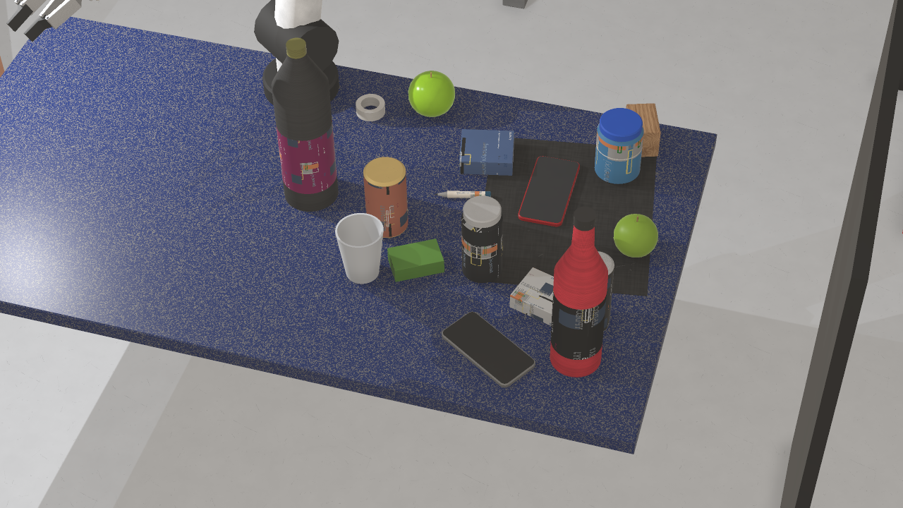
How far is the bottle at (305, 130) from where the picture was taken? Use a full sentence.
The z-distance from the camera to the bottle at (305, 130) is 2.51 meters.
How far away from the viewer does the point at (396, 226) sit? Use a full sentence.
From where the picture was taken, the point at (396, 226) is about 2.57 meters away.
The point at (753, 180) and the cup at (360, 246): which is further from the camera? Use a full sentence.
Checking the point at (753, 180) against the cup at (360, 246), the farther from the camera turns out to be the point at (753, 180).
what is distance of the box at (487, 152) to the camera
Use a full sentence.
The range from the camera to the box at (487, 152) is 2.68 meters.
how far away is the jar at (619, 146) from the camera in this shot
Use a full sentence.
The picture puts the jar at (619, 146) at a depth of 2.60 meters.
